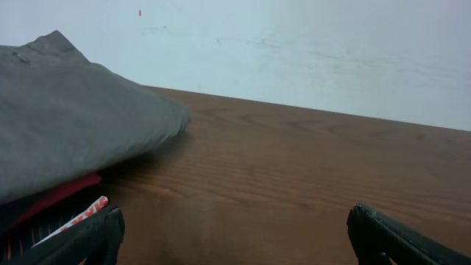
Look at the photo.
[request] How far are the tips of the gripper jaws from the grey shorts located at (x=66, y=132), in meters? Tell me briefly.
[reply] Measured at the fingertips, my distance to the grey shorts located at (x=66, y=132) is 0.187m.
